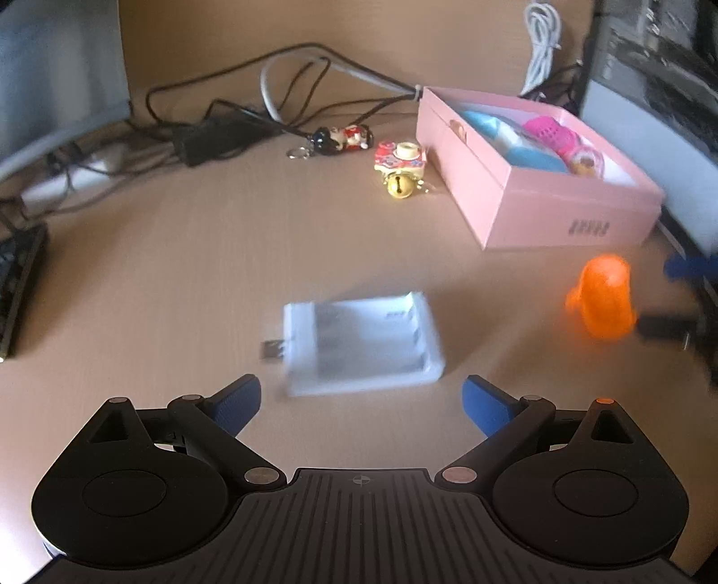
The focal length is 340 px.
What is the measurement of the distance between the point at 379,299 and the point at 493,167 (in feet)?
0.416

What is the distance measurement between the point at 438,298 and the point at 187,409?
16.7 cm

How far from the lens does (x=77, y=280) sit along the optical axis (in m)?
0.215

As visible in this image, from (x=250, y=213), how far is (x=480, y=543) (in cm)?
27.5

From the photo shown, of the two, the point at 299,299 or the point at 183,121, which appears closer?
the point at 299,299

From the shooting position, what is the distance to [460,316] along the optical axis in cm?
20.4

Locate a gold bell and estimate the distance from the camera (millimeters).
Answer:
(398, 178), 272 millimeters

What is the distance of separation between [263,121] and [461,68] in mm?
283

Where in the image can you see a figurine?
[343,137]

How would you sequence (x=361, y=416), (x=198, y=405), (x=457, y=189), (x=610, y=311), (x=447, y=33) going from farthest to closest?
(x=447, y=33), (x=457, y=189), (x=610, y=311), (x=361, y=416), (x=198, y=405)

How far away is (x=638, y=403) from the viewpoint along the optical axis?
159mm

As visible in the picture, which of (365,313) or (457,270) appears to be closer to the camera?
(365,313)

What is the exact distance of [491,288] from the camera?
22.0 centimetres

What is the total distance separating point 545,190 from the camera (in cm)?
19.5

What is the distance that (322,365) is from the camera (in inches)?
6.48

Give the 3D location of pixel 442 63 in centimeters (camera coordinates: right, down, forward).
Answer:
(10.8, -31.5, 36.6)

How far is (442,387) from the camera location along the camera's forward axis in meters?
0.173

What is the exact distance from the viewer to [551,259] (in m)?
0.240

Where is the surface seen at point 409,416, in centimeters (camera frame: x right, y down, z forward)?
(2.4, 6.2, 16.3)

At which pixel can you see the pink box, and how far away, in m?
(530, 205), 0.205 m

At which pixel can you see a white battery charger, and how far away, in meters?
[361, 344], 0.173 meters
